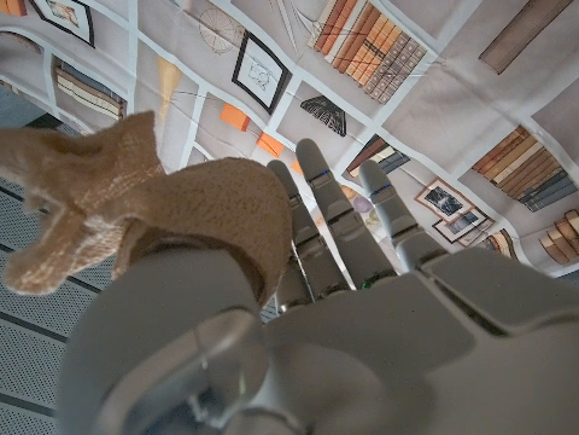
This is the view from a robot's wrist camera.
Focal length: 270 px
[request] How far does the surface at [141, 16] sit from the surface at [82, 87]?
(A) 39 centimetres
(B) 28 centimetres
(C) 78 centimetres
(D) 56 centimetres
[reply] (B) 28 centimetres
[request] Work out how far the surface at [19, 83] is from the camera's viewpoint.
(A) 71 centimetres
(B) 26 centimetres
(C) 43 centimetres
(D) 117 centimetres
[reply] (A) 71 centimetres
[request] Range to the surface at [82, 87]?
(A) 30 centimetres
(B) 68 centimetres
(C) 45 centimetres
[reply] (B) 68 centimetres
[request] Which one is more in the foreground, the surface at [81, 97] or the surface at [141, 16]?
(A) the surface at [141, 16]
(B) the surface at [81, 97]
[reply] (A) the surface at [141, 16]
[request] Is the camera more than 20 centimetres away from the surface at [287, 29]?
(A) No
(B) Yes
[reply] (B) Yes
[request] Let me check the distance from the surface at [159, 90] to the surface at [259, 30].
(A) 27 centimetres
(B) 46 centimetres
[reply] (A) 27 centimetres
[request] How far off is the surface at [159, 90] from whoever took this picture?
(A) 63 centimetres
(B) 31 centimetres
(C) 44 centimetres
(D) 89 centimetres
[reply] (A) 63 centimetres
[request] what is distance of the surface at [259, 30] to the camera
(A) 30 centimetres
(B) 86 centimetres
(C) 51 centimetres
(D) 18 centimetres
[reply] (C) 51 centimetres
